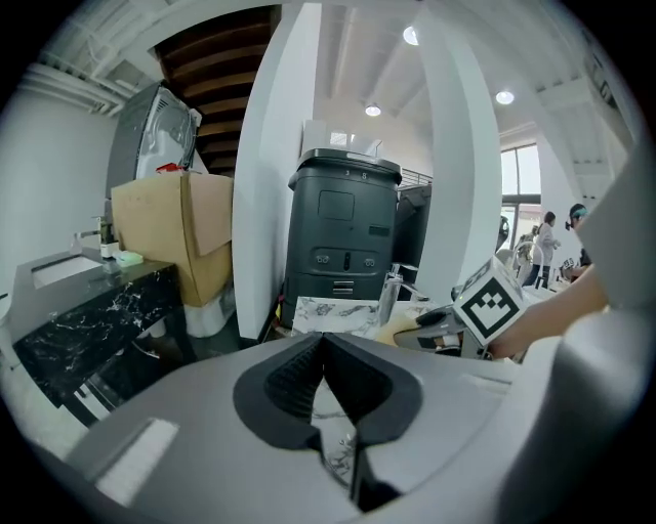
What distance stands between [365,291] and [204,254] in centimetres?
72.4

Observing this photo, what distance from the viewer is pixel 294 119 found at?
1.008 meters

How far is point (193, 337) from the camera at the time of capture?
0.732 metres

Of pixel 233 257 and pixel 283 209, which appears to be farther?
pixel 283 209

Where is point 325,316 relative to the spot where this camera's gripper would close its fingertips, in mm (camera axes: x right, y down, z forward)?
(-5, 106, 296)

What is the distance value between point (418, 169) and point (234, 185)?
6608mm

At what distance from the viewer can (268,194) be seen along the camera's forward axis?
0.716m

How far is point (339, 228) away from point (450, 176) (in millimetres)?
530

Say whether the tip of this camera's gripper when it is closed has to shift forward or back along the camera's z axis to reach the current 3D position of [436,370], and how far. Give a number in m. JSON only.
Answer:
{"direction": "back", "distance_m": 0.065}

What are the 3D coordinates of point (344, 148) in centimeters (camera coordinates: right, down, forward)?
(24.3, -129.2, 157.7)

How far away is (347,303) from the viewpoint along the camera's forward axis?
41.3 centimetres

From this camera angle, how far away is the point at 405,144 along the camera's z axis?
4.538m

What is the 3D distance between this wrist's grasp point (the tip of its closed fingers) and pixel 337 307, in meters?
0.308

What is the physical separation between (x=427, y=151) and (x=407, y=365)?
7456 millimetres

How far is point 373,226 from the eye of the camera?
713mm

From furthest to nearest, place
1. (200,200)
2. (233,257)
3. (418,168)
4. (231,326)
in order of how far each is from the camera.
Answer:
(418,168) → (231,326) → (233,257) → (200,200)

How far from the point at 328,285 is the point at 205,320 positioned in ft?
2.507

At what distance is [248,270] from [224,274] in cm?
11.1

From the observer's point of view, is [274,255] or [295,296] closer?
[295,296]

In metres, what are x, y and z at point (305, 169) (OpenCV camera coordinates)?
(-0.084, -0.415, 0.653)

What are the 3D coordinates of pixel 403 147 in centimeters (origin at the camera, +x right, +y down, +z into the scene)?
(290.7, -408.6, 457.9)

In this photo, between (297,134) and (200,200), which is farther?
(297,134)

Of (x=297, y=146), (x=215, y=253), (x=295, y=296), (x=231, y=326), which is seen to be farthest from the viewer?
(x=297, y=146)

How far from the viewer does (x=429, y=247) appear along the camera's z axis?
0.621 m

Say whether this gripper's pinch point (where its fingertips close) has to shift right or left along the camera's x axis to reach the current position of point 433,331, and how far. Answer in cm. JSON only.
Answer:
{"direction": "right", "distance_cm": 15.1}

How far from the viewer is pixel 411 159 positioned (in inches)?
186.76

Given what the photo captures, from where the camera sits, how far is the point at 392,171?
0.626 metres
